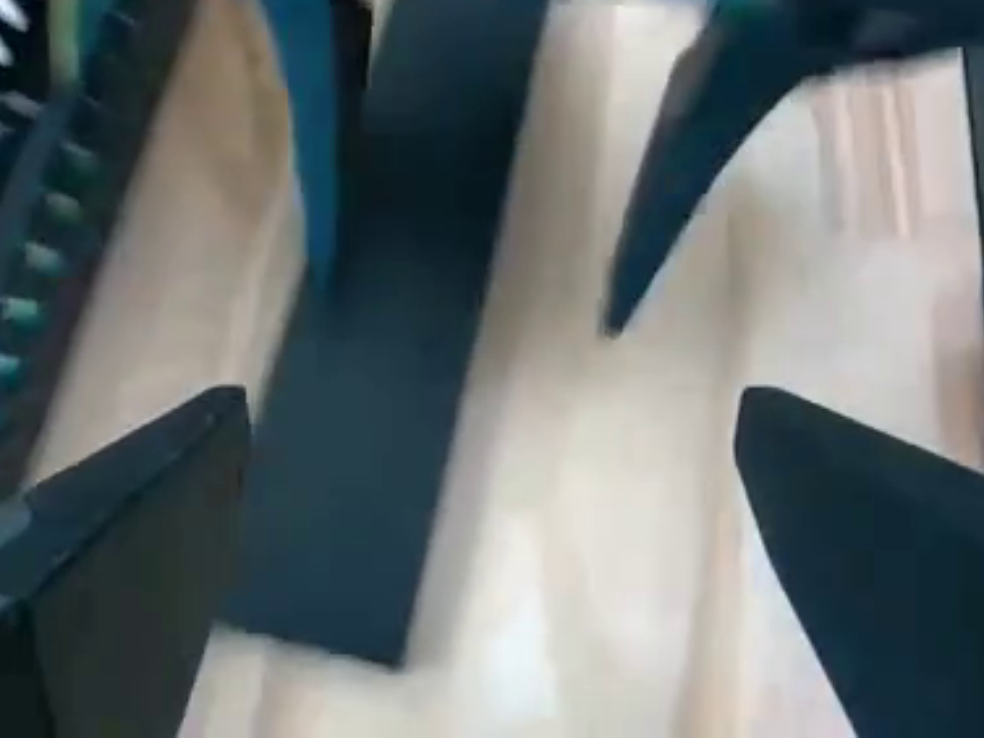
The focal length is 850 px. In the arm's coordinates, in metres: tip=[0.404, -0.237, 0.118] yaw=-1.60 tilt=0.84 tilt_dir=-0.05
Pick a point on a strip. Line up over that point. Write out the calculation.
Strip: pixel (414, 294)
Going straight down, the gripper lands at: (450, 576)
Gap right in the image ~ -0.009 m
Gap up in the image ~ 0.078 m
Image right, in the arm's axes = (cos(yaw), sin(yaw)) = (cos(-1.60), sin(-1.60)) = (-0.029, -1.000)
Image up, in the arm's axes = (-sin(yaw), cos(yaw)) = (1.000, -0.029)
Move = gap right * image right + gap up * image up = -0.009 * (-0.029, -1.000) + 0.078 * (1.000, -0.029) = (0.078, 0.007) m
New position = tip + move = (0.404, -0.237) + (0.078, 0.007) = (0.482, -0.230) m
Length of the move = sqrt(0.078**2 + 0.007**2) = 0.078 m
Lined up to begin with (within 0.02 m)? 0.078 >= 0.02, so no
